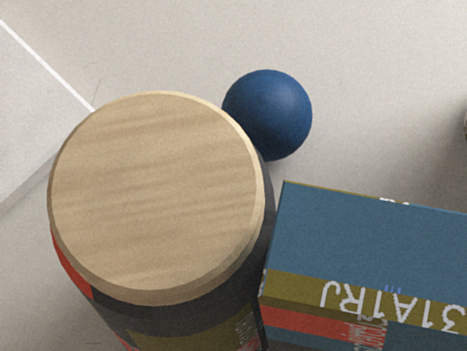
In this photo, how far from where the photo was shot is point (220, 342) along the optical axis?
1.430 feet

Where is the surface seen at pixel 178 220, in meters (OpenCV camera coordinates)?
(-0.017, 0.014, 0.375)

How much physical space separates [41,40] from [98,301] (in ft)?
0.685

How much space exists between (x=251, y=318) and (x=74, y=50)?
18.5 centimetres

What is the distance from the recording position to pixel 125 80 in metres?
0.554

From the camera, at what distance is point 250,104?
504 mm

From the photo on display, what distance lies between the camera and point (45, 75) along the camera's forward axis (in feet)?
1.776

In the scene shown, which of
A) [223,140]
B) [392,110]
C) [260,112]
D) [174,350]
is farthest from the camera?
[392,110]

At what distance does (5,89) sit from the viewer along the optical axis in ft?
1.773

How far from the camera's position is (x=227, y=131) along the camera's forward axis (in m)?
0.384

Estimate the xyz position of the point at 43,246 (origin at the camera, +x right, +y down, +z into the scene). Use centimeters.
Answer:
(-8.3, 3.1, 53.1)

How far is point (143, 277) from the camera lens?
1.213ft

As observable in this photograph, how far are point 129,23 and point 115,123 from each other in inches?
7.28

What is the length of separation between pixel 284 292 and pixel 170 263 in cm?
4.8

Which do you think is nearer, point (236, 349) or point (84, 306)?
point (236, 349)

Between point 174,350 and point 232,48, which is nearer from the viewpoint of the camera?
point 174,350

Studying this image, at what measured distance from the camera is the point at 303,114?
509mm
